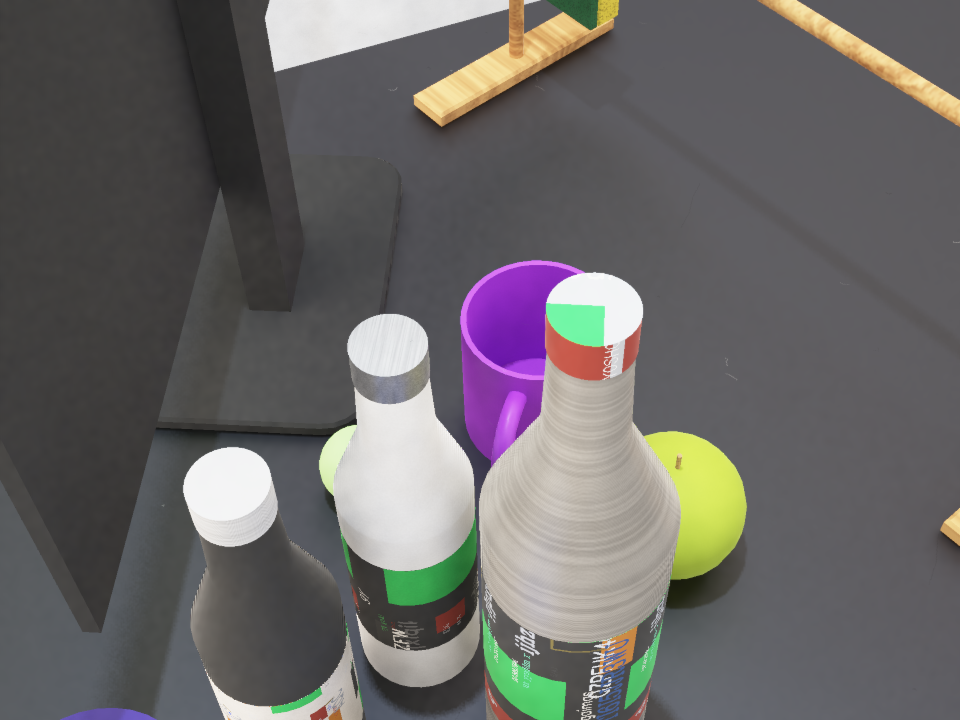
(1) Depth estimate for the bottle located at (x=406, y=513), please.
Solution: ~54.5 cm
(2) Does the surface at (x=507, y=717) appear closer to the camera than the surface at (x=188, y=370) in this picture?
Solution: Yes
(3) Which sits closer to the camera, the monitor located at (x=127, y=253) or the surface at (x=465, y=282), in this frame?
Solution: The monitor located at (x=127, y=253)
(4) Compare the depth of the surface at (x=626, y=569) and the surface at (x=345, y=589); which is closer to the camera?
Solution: The surface at (x=626, y=569)
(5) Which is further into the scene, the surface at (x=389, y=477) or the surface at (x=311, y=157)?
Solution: The surface at (x=311, y=157)
